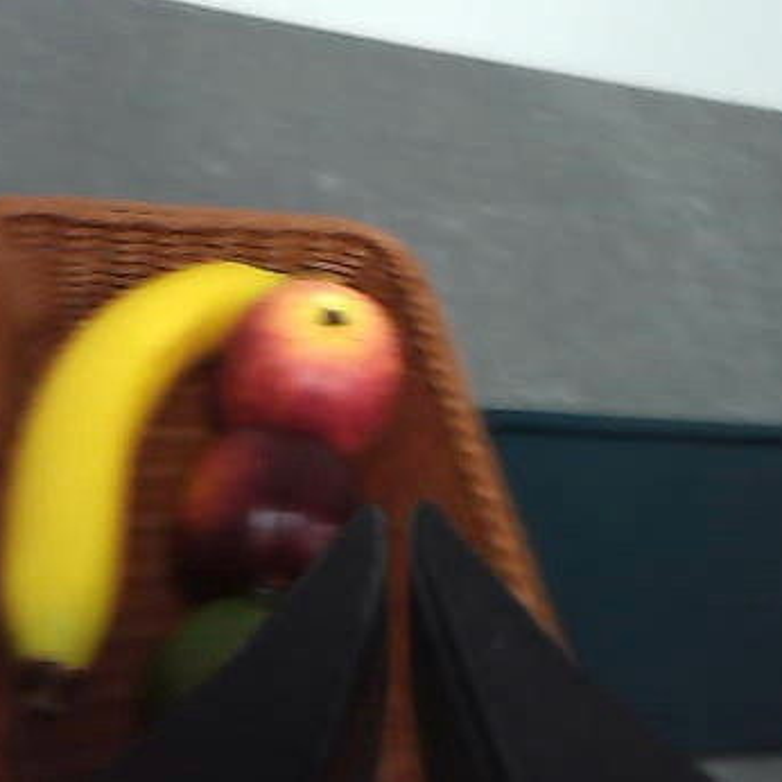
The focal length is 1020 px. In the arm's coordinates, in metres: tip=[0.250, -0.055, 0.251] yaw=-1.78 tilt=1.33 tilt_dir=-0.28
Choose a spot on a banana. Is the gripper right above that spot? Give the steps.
Banana: at (93, 448)
Where the gripper would land: below the picture
Gap right in the picture ≈ -0.063 m
Gap up in the picture ≈ 0.169 m
Picture right, in the arm's axes = (cos(yaw), sin(yaw)) = (cos(-1.78), sin(-1.78)) = (-0.208, -0.978)
Picture up, in the arm's axes = (-sin(yaw), cos(yaw)) = (0.978, -0.208)
Move = gap right * picture right + gap up * picture up = -0.063 * (-0.208, -0.978) + 0.169 * (0.978, -0.208) = (0.178, 0.026) m
New position = tip + move = (0.250, -0.055) + (0.178, 0.026) = (0.428, -0.029) m
Length of the move = sqrt(0.178^2 + 0.026^2) = 0.180 m
Lined up (within 0.02 m)? 0.180 >= 0.02, so no
